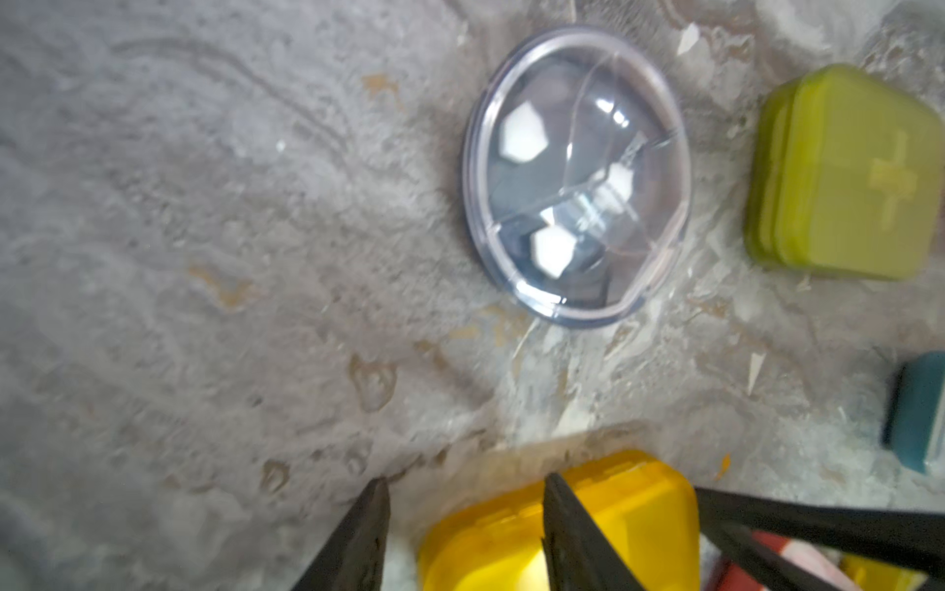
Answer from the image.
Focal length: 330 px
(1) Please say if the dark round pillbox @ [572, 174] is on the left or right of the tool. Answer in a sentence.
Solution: It's right for the dark round pillbox @ [572, 174].
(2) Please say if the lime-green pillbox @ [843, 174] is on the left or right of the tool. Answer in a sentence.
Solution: It's right for the lime-green pillbox @ [843, 174].
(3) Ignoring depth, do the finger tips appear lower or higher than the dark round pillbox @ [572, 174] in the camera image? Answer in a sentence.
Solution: In the camera image, the finger tips appear lower than the dark round pillbox @ [572, 174].
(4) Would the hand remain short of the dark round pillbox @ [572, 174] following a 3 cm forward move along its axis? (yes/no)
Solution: yes
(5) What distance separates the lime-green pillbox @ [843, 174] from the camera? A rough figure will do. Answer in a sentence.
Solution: The lime-green pillbox @ [843, 174] sits about 12 cm away.
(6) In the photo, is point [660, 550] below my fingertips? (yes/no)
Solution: Yes.
